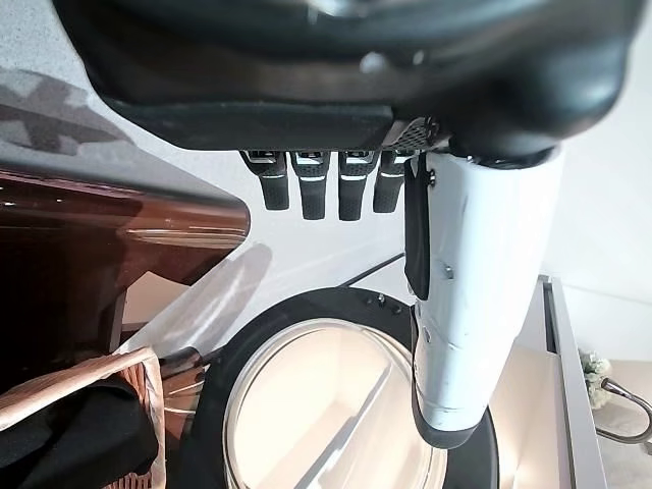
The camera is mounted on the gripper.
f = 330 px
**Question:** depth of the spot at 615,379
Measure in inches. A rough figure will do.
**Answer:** That's 48 in.

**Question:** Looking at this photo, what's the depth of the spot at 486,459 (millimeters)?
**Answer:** 362 mm.

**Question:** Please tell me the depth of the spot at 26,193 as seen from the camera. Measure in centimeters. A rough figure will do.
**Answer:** About 20 cm from the camera.

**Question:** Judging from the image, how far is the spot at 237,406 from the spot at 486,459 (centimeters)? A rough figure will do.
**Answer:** Estimated: 31 cm.

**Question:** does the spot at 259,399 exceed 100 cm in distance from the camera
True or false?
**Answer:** false

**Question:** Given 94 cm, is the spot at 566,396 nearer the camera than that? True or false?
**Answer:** true

